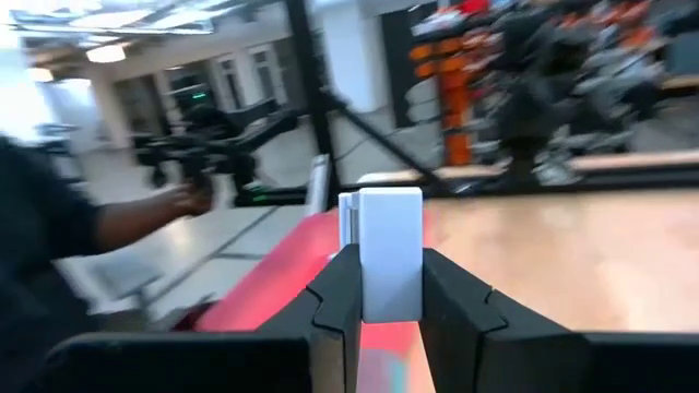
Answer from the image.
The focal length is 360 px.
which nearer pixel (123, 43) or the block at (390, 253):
the block at (390, 253)
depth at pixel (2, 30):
3.85 m
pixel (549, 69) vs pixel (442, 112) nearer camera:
pixel (549, 69)
